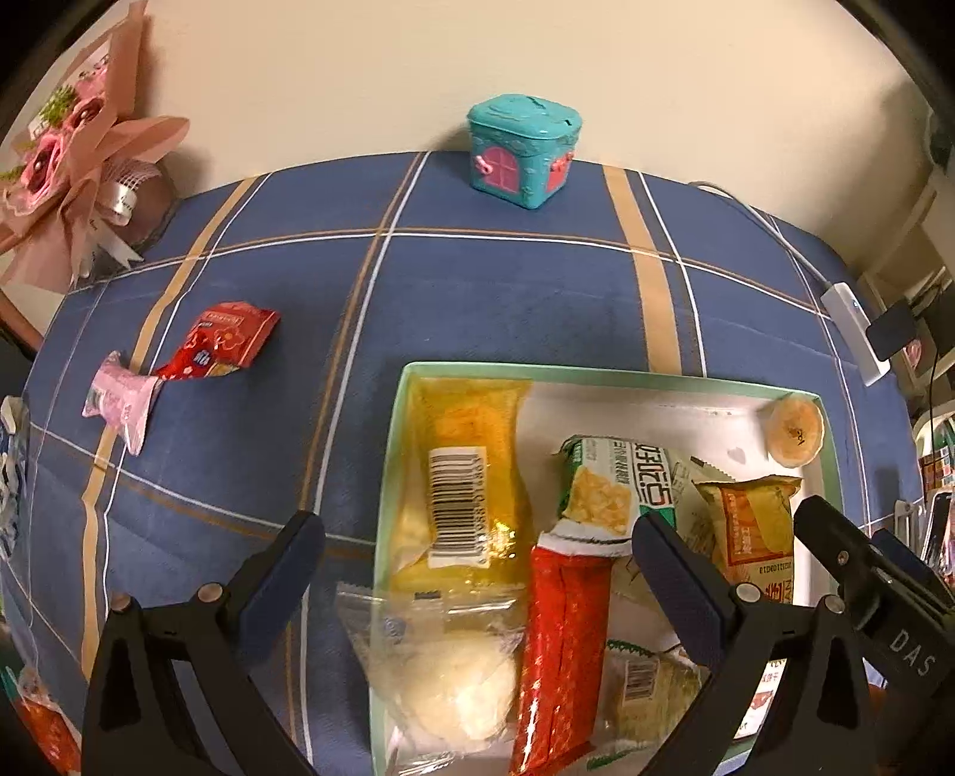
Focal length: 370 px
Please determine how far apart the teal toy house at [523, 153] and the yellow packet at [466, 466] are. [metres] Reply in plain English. The segment joining the teal toy house at [523, 153] and the yellow packet at [466, 466] has a length of 0.237 metres.
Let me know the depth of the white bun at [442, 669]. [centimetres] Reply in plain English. Looking through the camera, the white bun at [442, 669] is about 12.0 centimetres away.
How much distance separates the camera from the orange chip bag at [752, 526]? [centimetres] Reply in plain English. The orange chip bag at [752, 526] lies at roughly 12.3 centimetres from the camera.
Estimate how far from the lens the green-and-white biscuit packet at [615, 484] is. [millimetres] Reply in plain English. The green-and-white biscuit packet at [615, 484] is at a depth of 151 millimetres.
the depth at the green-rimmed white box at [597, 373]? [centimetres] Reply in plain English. From the viewpoint of this photo, the green-rimmed white box at [597, 373] is 18.8 centimetres away.
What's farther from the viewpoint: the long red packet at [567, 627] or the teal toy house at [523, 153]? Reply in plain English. From the camera's viewpoint, the farther of the long red packet at [567, 627] and the teal toy house at [523, 153] is the teal toy house.
